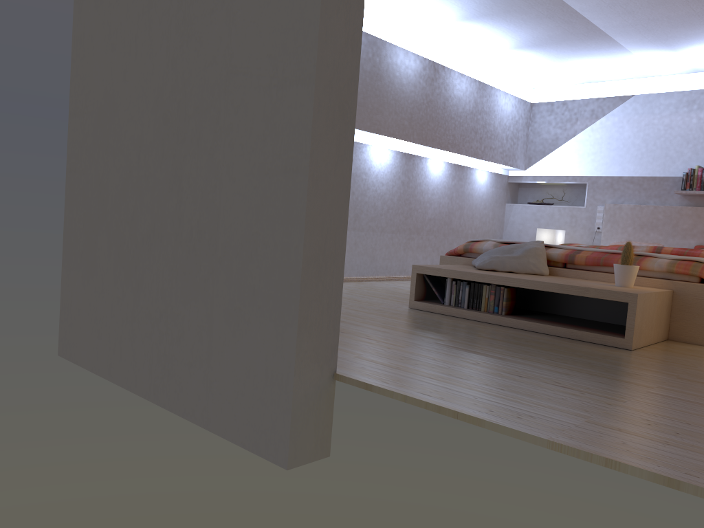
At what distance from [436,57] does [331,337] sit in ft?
14.8

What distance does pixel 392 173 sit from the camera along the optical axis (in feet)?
19.9

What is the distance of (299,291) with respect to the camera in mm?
2119

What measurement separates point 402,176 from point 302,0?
414 centimetres

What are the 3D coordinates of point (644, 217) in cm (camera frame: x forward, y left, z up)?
(656, -315, 50)

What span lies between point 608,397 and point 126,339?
216cm

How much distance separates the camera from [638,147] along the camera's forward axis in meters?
6.71

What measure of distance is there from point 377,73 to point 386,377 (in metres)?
3.81

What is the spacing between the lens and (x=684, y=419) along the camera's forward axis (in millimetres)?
2018

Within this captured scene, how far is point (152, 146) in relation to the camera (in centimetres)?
279

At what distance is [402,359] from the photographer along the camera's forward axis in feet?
8.51

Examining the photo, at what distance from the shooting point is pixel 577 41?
18.4 ft

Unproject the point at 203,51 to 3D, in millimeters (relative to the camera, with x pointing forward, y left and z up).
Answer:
(2522, 616, 877)

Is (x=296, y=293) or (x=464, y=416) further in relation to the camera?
(x=296, y=293)

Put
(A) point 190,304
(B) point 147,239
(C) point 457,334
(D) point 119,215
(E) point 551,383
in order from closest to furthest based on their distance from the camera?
(E) point 551,383 → (A) point 190,304 → (B) point 147,239 → (D) point 119,215 → (C) point 457,334

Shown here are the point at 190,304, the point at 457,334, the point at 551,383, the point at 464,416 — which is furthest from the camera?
the point at 457,334

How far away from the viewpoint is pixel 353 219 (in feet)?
18.8

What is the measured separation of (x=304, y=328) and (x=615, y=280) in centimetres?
233

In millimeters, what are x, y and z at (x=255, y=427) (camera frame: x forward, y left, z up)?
(2282, 362, -614)

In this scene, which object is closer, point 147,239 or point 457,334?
point 147,239

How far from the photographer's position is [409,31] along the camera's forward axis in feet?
18.7

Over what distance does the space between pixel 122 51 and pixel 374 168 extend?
317 centimetres

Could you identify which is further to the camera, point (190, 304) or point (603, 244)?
point (603, 244)
